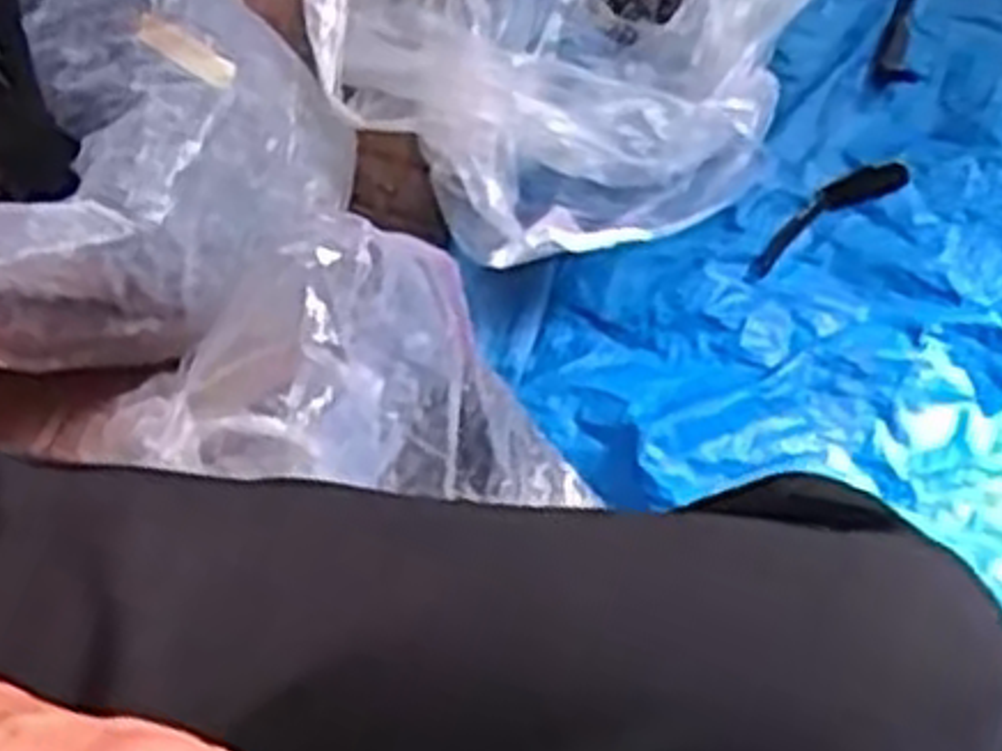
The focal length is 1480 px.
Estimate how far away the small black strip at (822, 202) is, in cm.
98.5
